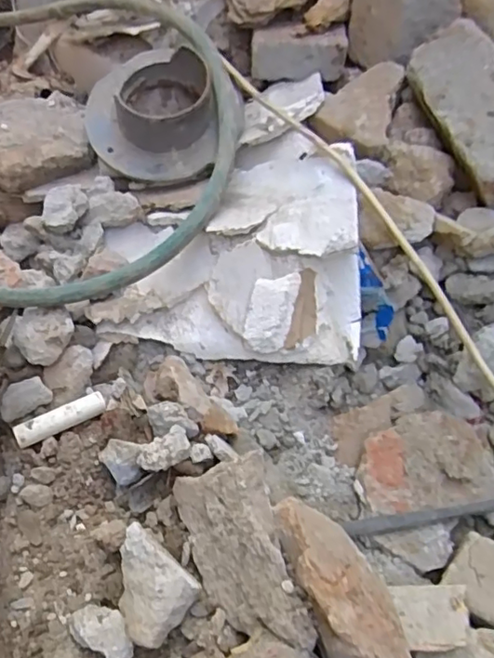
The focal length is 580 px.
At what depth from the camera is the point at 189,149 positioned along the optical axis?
66.5 cm

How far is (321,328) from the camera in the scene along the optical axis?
578 millimetres

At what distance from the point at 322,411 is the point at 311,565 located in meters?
0.220

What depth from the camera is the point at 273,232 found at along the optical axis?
23.08 inches

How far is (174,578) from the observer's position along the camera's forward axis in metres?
0.440

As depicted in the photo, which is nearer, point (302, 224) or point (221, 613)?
point (221, 613)

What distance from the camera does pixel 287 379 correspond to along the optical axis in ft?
1.970

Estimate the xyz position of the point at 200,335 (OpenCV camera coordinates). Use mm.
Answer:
(-53, 12, 594)

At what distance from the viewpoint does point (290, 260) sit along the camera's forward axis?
57.2cm

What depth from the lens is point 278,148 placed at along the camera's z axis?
677 millimetres

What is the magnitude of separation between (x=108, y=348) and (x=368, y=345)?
259 mm

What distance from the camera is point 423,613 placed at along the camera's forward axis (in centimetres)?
47.4

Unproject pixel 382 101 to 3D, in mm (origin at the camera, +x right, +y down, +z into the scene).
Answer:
(131, -229, 679)

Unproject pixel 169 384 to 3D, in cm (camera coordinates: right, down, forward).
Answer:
(-7.9, 5.8, 55.2)

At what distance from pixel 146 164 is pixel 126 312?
17.3 cm

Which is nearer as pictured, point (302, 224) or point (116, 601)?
point (116, 601)

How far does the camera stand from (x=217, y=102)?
0.656m

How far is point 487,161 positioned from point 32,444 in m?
0.498

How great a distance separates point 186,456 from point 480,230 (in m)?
0.354

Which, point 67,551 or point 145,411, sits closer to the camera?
point 67,551

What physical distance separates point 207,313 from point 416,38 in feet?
1.291
